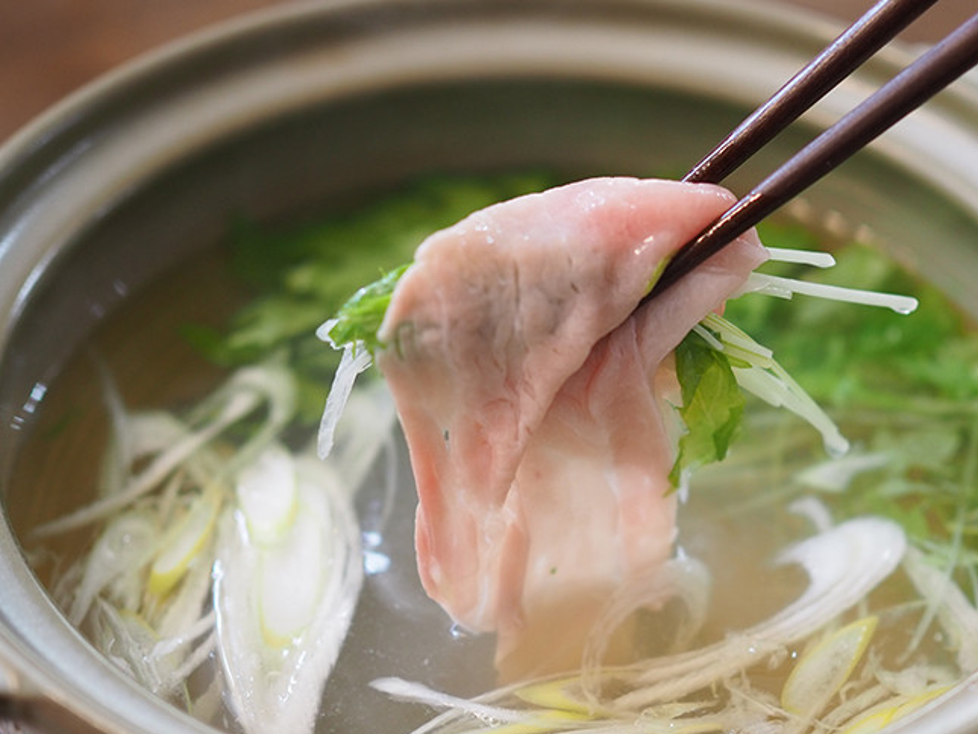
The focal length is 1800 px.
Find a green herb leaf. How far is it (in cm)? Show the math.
Pixel: (705, 405)
Opposite edges: (702, 464), (707, 341)
Span in the image = √((707 - 702)² + (464 - 341)²) = 123 px
Real span ≈ 2.3 cm
Depth = focal length × real span / span in the image = 1800 × 2.3 / 123 = 33.7 cm
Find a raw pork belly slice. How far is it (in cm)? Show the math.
Pixel: (546, 401)
Opposite edges: (501, 674), (592, 182)
Span in the image = √((592 - 501)² + (674 - 182)²) = 500 px
Real span ≈ 9.4 cm
Depth = focal length × real span / span in the image = 1800 × 9.4 / 500 = 33.8 cm
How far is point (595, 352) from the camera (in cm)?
33.7
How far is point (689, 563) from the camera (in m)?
0.385
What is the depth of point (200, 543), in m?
0.388
